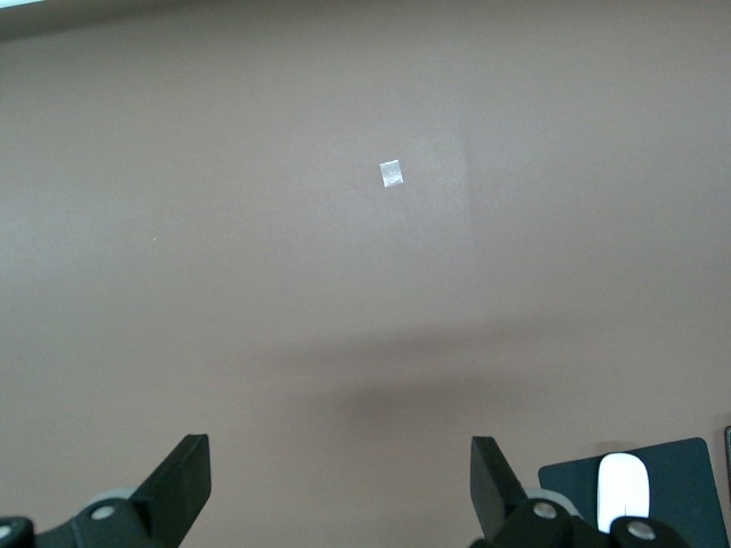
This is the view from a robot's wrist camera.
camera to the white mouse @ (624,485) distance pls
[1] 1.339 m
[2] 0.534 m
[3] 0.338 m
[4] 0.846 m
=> [2]
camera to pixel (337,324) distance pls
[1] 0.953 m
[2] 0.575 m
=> [2]
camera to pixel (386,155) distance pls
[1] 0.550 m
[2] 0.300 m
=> [1]
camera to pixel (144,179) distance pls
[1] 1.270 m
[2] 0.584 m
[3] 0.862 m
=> [2]
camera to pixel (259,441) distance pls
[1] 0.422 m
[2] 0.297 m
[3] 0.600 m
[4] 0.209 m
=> [3]
